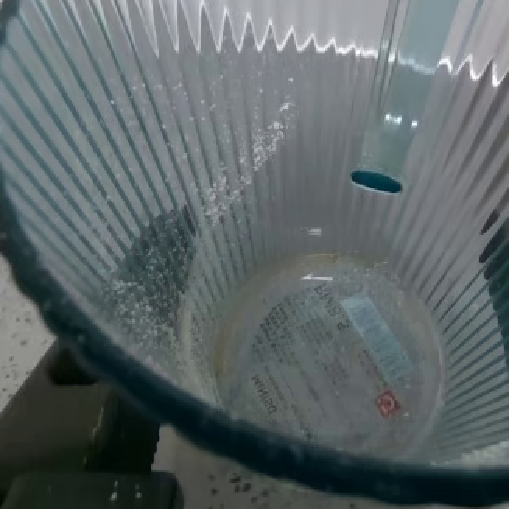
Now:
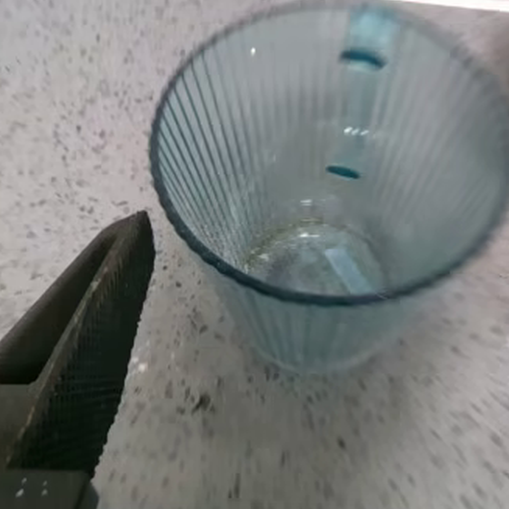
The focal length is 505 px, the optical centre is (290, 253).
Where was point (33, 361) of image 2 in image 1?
on the gripper
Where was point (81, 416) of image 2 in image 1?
on the gripper
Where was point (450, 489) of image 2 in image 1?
out of view
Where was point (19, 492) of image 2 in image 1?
on the gripper
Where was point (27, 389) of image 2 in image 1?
on the gripper
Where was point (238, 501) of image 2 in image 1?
out of view
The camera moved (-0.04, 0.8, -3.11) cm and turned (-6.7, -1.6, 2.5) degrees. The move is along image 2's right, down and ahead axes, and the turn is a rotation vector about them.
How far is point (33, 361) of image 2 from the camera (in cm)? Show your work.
In image 1: it moves with the camera, so can't triangulate
Estimated depth ≈ 8.1 cm
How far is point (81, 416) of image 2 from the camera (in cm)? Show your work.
In image 1: it moves with the camera, so can't triangulate
Estimated depth ≈ 8.3 cm
